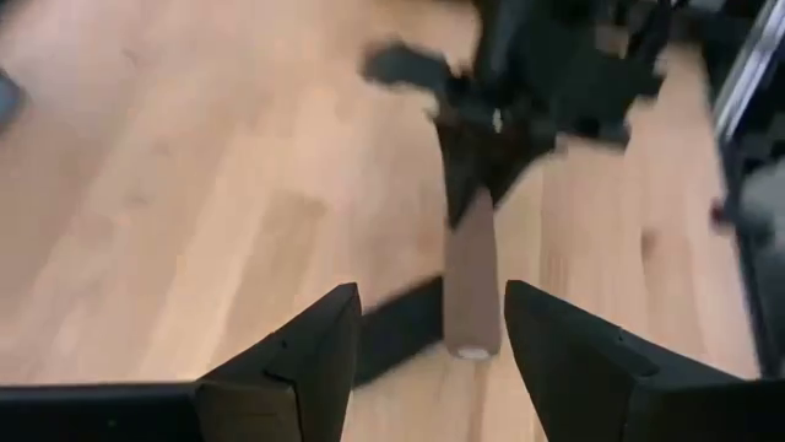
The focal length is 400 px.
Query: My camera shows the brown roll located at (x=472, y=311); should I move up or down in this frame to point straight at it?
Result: down
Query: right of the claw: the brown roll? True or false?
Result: true
